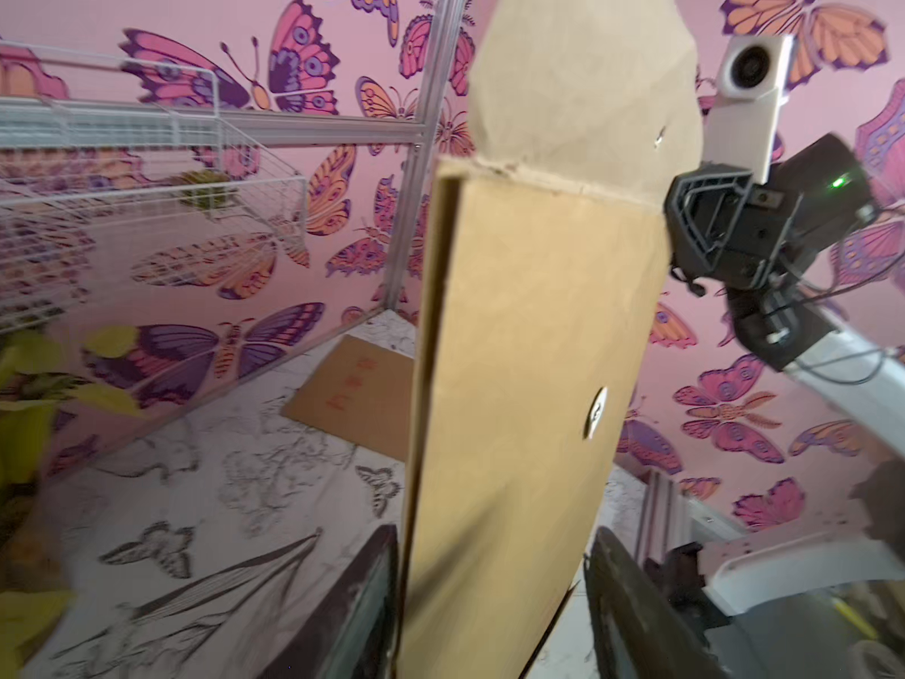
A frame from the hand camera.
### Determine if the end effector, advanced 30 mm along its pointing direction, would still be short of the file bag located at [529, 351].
No.

